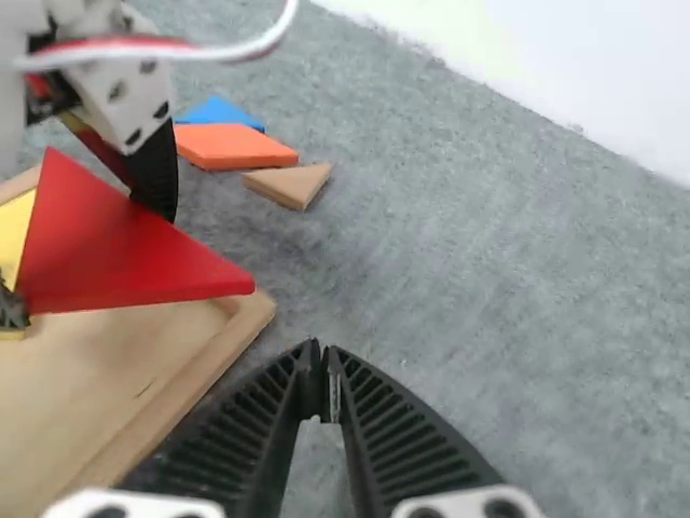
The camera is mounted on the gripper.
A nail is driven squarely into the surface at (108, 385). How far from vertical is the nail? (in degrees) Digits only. 2
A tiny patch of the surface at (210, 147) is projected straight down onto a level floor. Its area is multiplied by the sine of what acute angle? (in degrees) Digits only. 87
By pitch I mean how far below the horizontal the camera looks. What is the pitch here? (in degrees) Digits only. 50
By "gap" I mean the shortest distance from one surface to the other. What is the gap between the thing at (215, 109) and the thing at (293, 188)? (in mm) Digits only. 31
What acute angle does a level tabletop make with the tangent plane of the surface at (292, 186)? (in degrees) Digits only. 3
